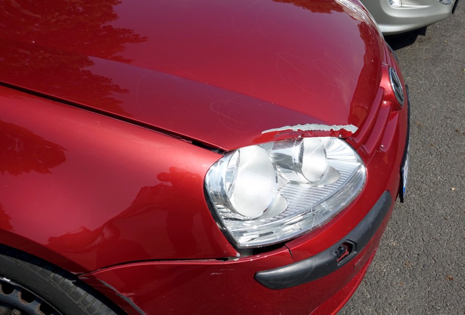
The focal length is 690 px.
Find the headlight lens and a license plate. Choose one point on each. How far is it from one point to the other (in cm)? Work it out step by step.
Headlight lens: pixel (283, 188), depth ≈ 173.2 cm
License plate: pixel (404, 176), depth ≈ 207.8 cm
Offset in the image plane ≈ 39.1 cm
Depth offset = 207.8 - 173.2 = 34.6 cm
Distance = √(offset in the image plane² + depth offset²) = √(39.1² + 34.6²) = 52.2 cm
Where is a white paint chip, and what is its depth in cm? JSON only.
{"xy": [314, 127], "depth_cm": 172.7}
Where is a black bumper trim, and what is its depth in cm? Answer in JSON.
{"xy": [329, 254], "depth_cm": 174.8}
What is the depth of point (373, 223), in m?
1.852
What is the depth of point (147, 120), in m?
1.615
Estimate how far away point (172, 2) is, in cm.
203.9
